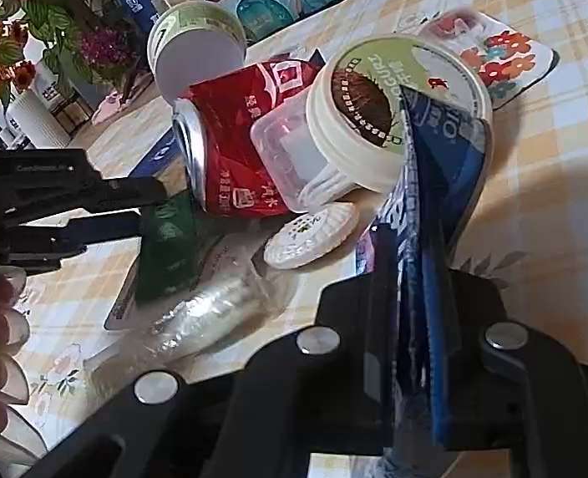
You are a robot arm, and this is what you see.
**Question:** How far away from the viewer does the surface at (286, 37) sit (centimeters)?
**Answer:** 62.0 centimeters, roughly.

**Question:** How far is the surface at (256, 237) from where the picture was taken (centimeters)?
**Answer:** Approximately 29.7 centimeters.

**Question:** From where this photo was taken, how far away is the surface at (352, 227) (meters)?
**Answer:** Roughly 0.245 meters.

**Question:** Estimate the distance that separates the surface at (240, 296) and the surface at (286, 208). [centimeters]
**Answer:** About 5.8 centimeters.

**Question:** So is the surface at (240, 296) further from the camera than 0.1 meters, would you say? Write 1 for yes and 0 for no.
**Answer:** 1

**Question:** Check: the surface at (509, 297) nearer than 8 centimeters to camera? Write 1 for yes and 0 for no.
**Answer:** 0

